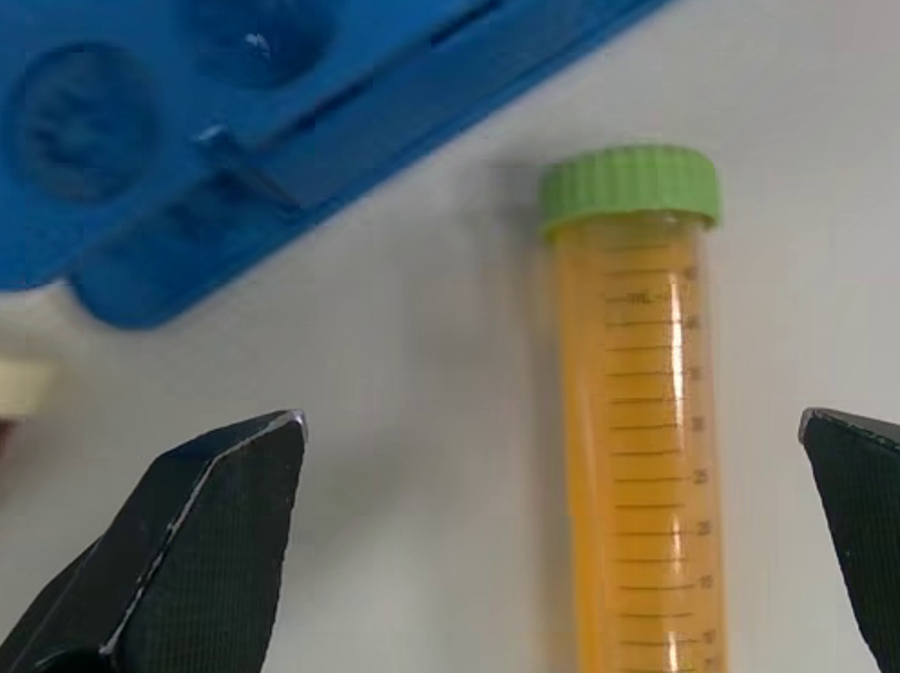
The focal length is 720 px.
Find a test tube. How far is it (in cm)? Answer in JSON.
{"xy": [631, 212], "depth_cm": 12.7}
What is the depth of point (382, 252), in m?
0.162
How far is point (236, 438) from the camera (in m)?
0.080
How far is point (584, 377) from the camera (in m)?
0.136
